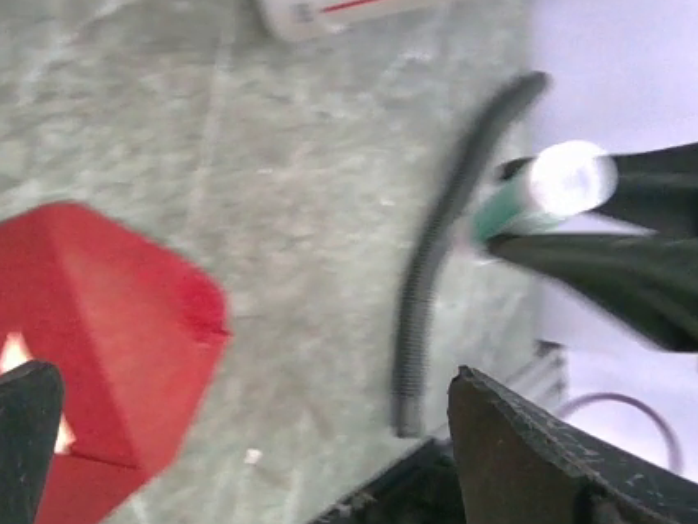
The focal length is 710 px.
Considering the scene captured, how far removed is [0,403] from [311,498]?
1.370 feet

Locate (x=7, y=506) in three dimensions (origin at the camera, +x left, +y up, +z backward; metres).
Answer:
(0.059, -0.042, -0.115)

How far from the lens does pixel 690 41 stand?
27.44 inches

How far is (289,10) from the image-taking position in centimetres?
41.4

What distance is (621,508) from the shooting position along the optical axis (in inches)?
3.10

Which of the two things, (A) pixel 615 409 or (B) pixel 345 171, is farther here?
(A) pixel 615 409

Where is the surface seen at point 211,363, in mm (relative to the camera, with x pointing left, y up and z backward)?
(78, -57, -390)

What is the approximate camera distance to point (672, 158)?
212 mm

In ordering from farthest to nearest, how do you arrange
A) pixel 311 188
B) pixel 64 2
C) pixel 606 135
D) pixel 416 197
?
pixel 606 135 → pixel 416 197 → pixel 311 188 → pixel 64 2

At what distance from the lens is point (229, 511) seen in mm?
438

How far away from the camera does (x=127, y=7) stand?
0.36 m

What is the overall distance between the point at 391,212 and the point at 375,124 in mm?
69

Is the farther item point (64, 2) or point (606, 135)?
point (606, 135)

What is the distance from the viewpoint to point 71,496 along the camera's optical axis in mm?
343

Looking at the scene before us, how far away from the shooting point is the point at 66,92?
33.6cm

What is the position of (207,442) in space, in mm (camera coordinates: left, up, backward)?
(86, -110, -421)

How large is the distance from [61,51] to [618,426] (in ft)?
2.36

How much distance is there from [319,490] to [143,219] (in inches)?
9.75

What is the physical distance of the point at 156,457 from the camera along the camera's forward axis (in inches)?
15.15

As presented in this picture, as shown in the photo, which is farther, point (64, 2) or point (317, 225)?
point (317, 225)

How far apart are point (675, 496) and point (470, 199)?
1.729 feet

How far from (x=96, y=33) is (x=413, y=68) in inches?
11.24

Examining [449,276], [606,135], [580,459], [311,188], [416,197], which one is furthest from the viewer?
[606,135]
